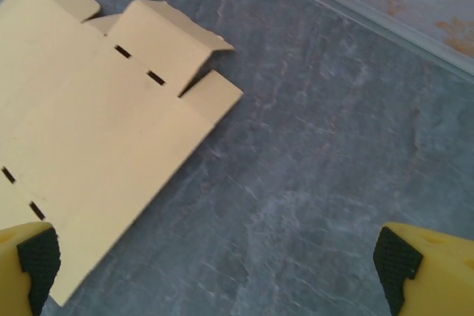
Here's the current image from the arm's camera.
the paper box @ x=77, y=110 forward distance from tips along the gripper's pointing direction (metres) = 0.185
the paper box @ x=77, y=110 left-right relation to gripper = left
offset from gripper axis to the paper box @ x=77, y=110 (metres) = left: 0.121 / down: 0.045
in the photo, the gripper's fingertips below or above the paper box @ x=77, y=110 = below
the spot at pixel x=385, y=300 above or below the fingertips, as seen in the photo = below
